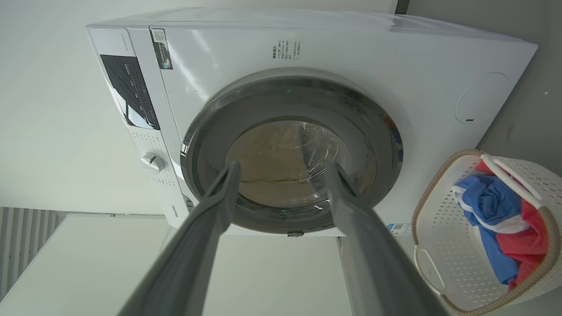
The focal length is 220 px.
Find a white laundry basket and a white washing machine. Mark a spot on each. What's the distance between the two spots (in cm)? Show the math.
White laundry basket: pixel (471, 290), depth ~ 44.2 cm
White washing machine: pixel (286, 90), depth ~ 35.7 cm
Gap in the image plane ~ 56.5 cm
Depth gap = 44.2 - 35.7 = 8.5 cm
Straight-line distance = sqrt(gap in the image plane**2 + depth gap**2) = sqrt(56.5**2 + 8.5**2) = 57.1 cm
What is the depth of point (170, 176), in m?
0.56
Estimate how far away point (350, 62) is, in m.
0.38
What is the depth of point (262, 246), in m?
1.42
